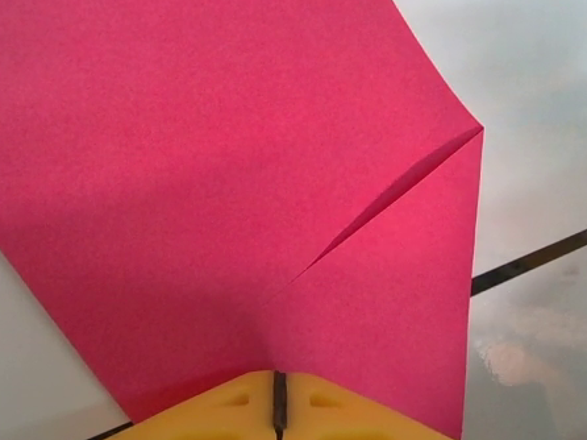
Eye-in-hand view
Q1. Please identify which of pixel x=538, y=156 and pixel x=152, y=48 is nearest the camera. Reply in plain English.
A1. Pixel x=152, y=48 is closer.

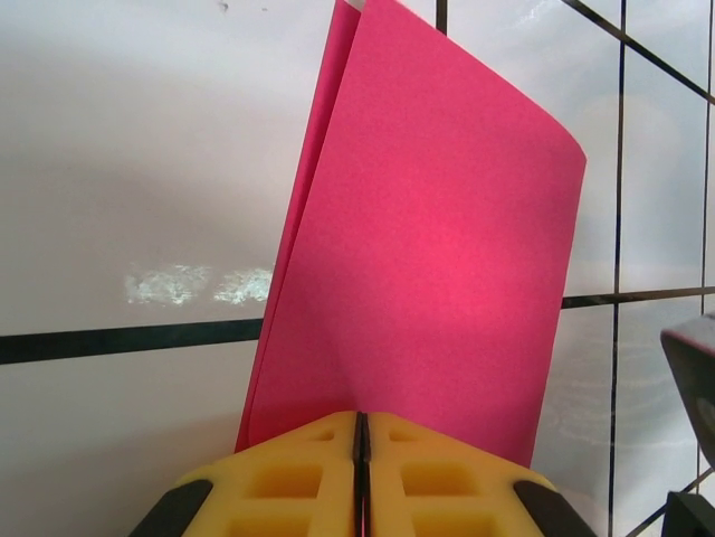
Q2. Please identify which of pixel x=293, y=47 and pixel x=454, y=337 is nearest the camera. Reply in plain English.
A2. Pixel x=293, y=47 is closer.

